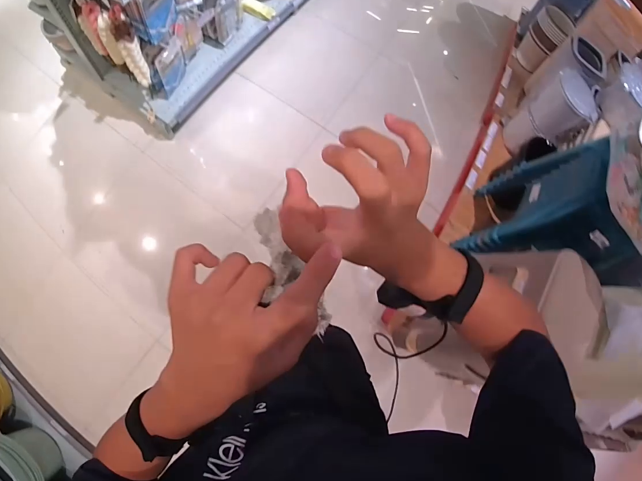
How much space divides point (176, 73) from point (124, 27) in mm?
383

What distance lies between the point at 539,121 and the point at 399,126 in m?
1.602

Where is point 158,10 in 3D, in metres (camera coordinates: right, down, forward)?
(-0.489, -0.729, 0.869)

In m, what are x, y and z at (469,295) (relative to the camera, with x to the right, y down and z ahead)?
(0.136, 0.052, 0.302)

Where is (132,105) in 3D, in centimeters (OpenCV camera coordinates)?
(-84.0, -61.0, 136.7)

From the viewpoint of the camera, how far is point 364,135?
219mm

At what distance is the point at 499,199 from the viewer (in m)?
1.420

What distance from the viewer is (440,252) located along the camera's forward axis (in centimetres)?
29.3

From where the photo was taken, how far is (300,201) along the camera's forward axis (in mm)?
254

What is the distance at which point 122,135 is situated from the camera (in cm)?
149.4

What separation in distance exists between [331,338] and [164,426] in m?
0.602

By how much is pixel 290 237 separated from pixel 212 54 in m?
1.530

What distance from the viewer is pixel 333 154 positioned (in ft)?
0.653

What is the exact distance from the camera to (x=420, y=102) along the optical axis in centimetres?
585.9

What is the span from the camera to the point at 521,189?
3.864 feet

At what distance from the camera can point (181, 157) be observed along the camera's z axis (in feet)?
5.378

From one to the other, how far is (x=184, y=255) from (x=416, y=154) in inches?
6.67

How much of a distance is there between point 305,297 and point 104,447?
0.277 metres
